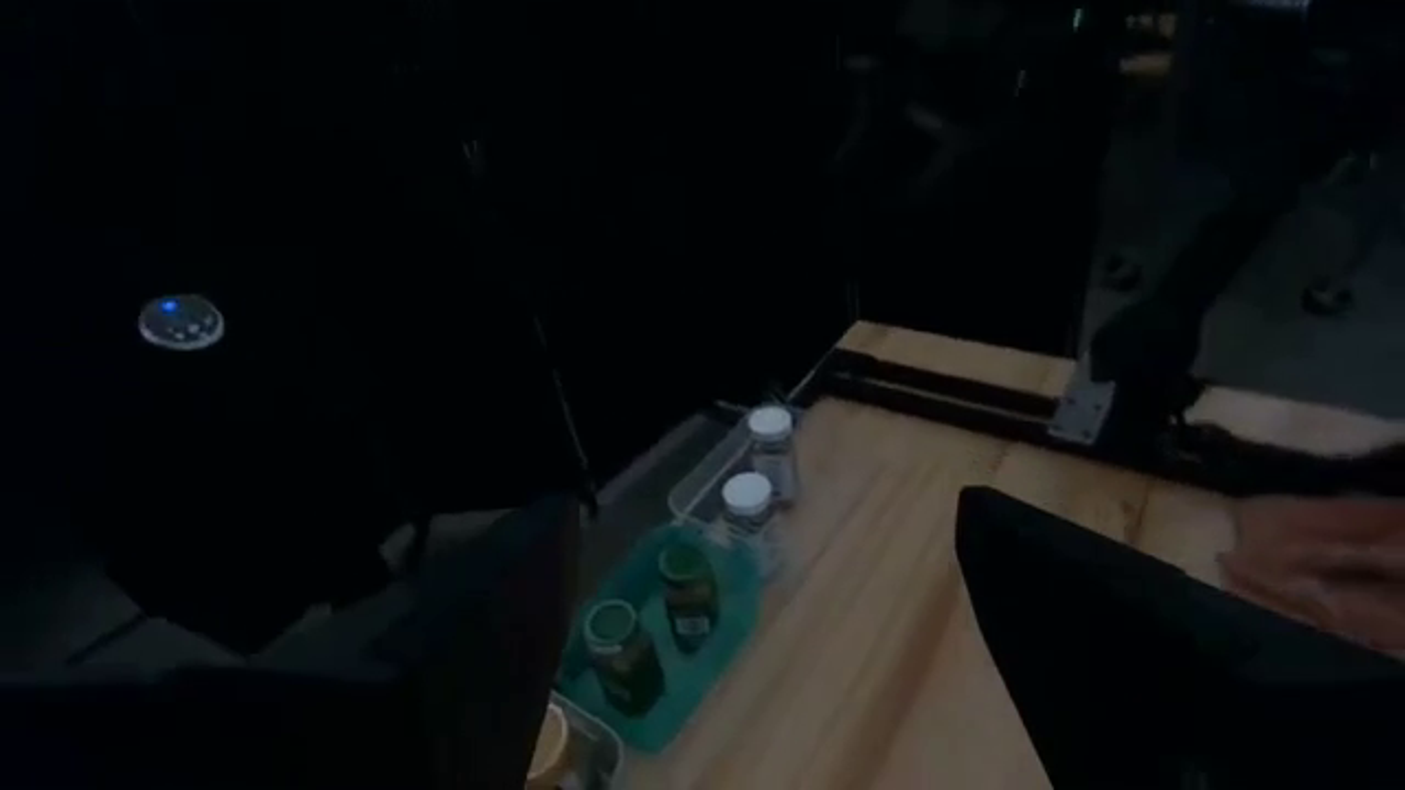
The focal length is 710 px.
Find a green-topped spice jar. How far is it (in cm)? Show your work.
Location: (622, 648)
Endpoints: (606, 602), (644, 712)
Apparent size = √((644 - 606)² + (712 - 602)²) = 116 px
Actual size ≈ 10.0 cm
Depth = focal length × actual size / apparent size = 710 × 10.0 / 116 = 61.2 cm
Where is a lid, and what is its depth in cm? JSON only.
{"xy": [749, 486], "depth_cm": 66.8}
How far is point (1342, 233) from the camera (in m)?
2.612
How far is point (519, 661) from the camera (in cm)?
8.0
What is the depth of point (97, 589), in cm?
217.1
